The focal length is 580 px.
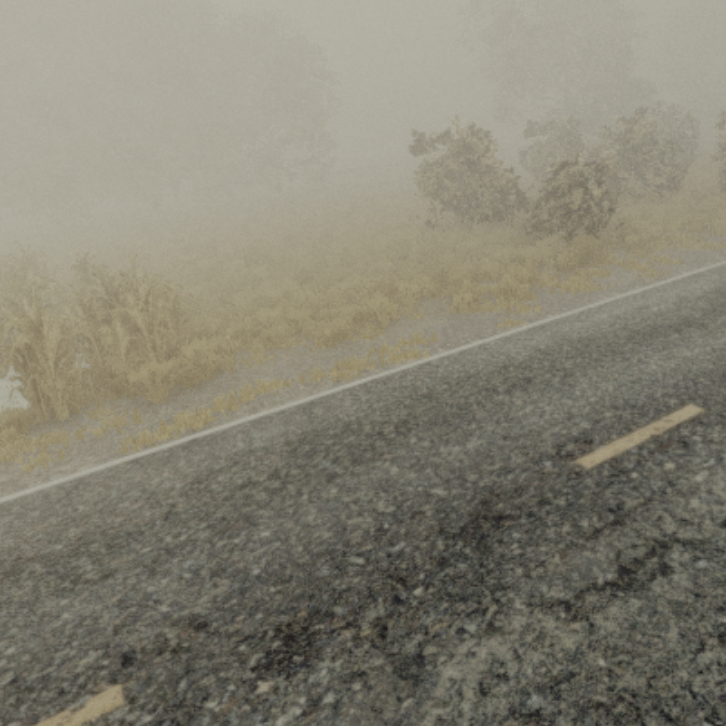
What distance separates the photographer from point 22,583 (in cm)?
545

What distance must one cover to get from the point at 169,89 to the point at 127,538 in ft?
113

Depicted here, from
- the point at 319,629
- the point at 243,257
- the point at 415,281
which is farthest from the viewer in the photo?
the point at 243,257

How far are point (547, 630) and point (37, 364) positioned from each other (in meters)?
7.68

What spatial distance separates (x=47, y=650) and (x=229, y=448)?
2.84 metres

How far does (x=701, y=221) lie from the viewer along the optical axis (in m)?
15.2

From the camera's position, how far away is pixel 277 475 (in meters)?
6.41

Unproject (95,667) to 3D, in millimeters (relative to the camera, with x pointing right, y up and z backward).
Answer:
(-1809, -2031, -4461)

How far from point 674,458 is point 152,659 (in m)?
4.66

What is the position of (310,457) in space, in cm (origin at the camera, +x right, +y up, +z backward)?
(-55, -99, -666)

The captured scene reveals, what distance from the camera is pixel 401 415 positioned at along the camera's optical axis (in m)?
7.25

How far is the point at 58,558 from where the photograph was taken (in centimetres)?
571

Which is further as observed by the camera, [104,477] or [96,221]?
[96,221]

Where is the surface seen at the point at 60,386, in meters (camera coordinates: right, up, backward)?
(-4.42, -0.28, -9.02)

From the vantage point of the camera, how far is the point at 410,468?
20.0ft

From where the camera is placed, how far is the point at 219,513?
5.93 metres

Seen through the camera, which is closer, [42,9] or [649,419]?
[649,419]

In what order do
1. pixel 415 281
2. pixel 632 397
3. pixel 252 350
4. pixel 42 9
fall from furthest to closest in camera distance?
pixel 42 9 > pixel 415 281 > pixel 252 350 > pixel 632 397

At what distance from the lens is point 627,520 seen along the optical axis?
16.0ft

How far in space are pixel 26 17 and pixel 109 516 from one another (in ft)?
114

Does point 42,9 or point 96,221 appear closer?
point 42,9

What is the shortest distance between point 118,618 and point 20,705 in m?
0.73

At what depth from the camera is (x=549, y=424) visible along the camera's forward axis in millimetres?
6442
